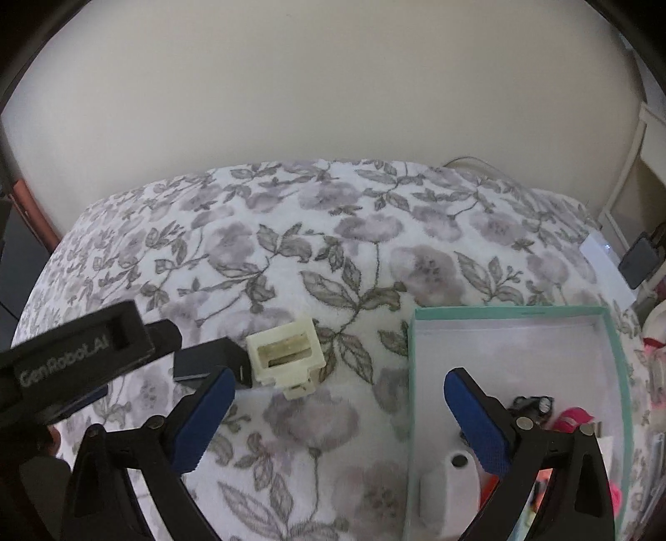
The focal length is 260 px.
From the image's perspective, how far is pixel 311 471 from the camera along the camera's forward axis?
0.480 ft

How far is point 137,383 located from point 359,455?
0.217 meters

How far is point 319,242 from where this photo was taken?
10.10 inches

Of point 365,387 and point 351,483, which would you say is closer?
point 351,483

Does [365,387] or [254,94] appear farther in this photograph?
[254,94]

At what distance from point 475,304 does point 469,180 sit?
0.700 ft

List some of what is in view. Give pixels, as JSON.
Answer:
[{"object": "teal box", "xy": [620, 375]}]

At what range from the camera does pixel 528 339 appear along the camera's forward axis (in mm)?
178

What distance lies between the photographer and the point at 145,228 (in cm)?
32.5

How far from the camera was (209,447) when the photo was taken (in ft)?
0.511

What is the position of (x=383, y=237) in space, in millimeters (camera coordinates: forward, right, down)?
(255, 46, -57)

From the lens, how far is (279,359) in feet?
0.570

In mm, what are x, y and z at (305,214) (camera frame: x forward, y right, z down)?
(285, -38, -91)

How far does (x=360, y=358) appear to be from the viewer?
19.1 centimetres

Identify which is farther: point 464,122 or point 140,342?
point 464,122

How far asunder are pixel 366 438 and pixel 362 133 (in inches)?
15.58

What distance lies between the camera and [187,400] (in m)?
0.076

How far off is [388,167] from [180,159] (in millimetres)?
416
